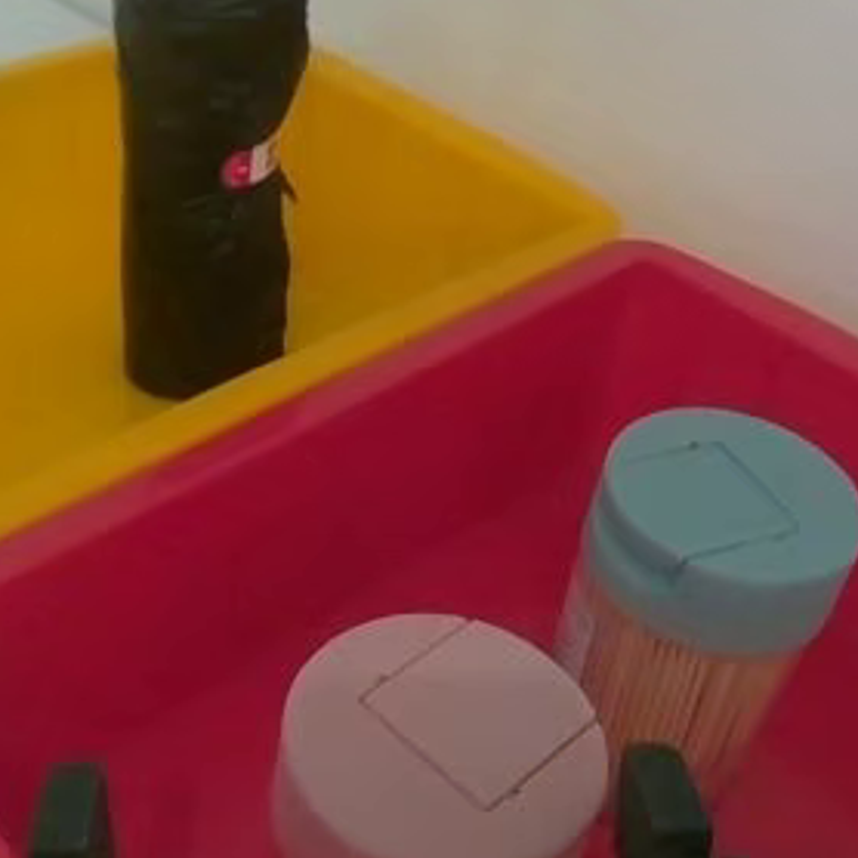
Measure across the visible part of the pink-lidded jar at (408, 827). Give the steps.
Real size ≈ 4.5 cm
Edge pixels: (271, 823), (586, 834)
Size in pixels = √((586 − 271)² + (834 − 823)²) = 315 px
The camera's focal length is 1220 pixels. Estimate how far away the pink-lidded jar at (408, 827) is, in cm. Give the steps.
Depth = focal length × real size / size in pixels = 1220 × 4.5 / 315 = 17.4 cm
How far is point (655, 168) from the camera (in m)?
0.372
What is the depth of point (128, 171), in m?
0.307
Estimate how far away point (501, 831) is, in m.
0.166
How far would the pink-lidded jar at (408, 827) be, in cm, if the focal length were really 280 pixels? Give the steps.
Depth = focal length × real size / size in pixels = 280 × 4.5 / 315 = 4.0 cm
